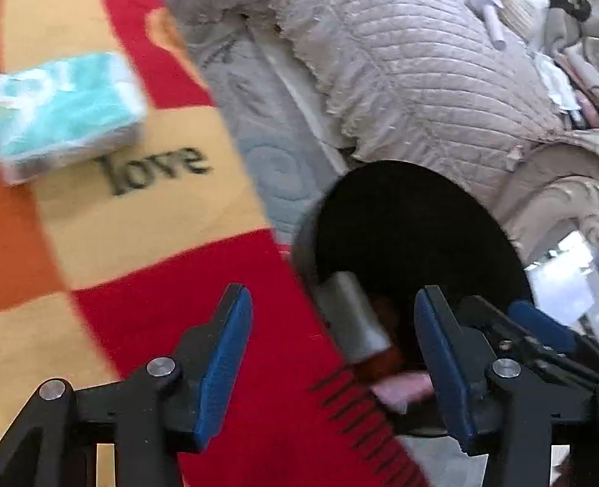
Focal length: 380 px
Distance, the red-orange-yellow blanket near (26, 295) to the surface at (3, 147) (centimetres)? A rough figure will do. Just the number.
6

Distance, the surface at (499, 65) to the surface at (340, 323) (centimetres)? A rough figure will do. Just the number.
62

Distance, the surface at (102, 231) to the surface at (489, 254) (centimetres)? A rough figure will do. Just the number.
30

